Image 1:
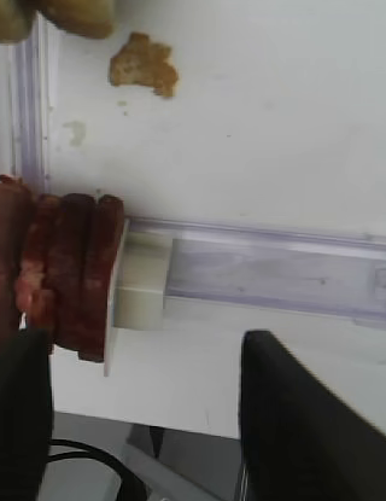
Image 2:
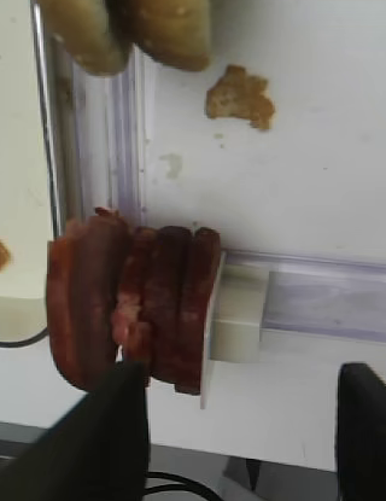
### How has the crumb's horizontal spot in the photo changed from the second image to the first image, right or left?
Left.

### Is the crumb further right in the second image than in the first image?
Yes.

